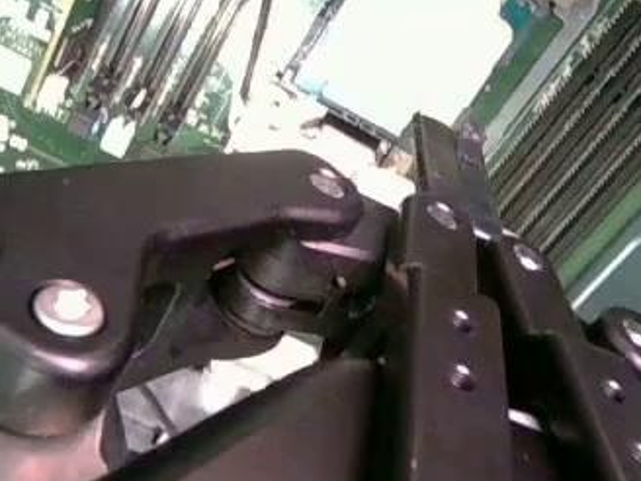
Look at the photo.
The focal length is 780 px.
* **3D distance between the spot at pixel (634, 6) and the spot at pixel (442, 10):** 5.2 cm
* **depth to the spot at pixel (174, 167):** 10.0 cm
* **the spot at pixel (614, 165) z distance from camera:** 22.6 cm
